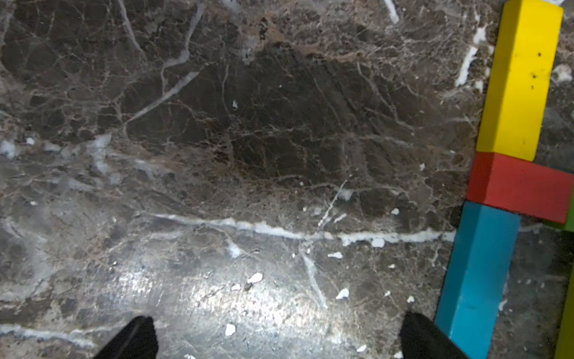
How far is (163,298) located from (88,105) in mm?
104

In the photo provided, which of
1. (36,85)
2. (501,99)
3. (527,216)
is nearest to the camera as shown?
(36,85)

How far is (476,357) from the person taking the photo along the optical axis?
0.196m

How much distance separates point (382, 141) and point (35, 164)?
0.190 meters

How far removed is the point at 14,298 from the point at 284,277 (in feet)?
0.461

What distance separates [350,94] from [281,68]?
0.044 meters

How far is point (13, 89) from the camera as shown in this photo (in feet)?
0.472

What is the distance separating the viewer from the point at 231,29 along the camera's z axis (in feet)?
0.531

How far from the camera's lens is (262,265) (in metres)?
0.179

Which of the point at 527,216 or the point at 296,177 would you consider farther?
the point at 527,216

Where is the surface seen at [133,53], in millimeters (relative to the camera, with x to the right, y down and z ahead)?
(-81, -62, 153)

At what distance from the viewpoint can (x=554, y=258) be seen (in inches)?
8.68

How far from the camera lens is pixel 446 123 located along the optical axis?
19.4 cm

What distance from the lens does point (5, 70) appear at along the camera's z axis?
142 millimetres

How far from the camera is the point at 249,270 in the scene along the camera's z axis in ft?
0.584

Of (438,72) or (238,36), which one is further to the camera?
(438,72)

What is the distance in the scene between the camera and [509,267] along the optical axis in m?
0.214

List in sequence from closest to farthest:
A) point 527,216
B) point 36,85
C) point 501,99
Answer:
1. point 36,85
2. point 501,99
3. point 527,216

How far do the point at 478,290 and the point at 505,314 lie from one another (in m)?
0.045

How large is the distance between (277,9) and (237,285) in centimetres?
14.8

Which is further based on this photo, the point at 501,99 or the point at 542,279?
the point at 542,279

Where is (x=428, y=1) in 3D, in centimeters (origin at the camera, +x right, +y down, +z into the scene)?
(8.6, -10.2, 18.3)

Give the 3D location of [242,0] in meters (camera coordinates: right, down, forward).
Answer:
(-0.025, -0.093, 0.161)
